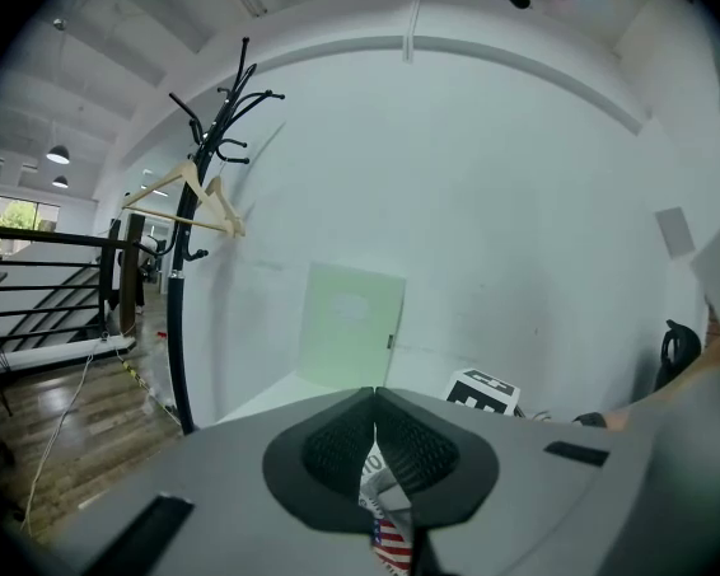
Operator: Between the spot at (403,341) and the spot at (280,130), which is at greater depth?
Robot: spot at (280,130)
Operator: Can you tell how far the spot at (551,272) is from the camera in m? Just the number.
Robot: 0.410
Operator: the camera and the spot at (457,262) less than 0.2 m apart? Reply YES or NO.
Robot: NO
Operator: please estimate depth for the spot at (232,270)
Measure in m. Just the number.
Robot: 0.663
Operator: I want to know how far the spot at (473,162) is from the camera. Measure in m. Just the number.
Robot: 0.466
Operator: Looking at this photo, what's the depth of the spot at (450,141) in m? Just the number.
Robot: 0.481
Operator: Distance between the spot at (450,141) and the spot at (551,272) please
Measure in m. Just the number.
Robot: 0.501
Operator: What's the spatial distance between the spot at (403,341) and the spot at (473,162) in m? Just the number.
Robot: 0.575
